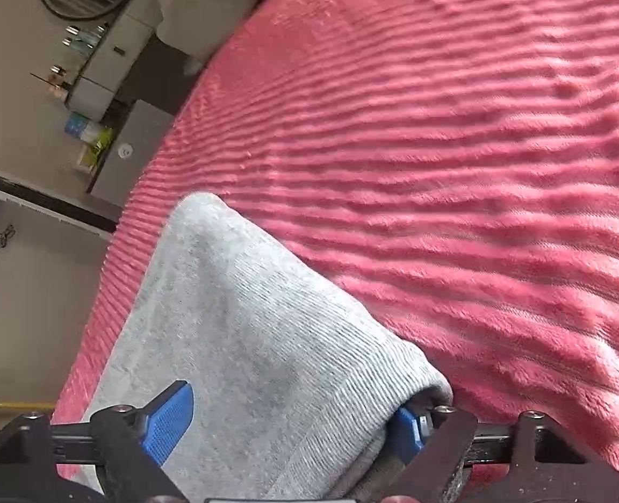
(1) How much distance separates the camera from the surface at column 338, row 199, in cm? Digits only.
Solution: 23.6
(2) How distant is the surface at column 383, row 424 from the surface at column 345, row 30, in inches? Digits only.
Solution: 12.5
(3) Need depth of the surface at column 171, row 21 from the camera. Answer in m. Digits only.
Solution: 1.170
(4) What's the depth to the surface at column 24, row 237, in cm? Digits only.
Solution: 157.3
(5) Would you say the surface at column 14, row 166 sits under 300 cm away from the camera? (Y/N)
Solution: Y
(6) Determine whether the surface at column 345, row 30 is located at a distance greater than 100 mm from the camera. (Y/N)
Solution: Y
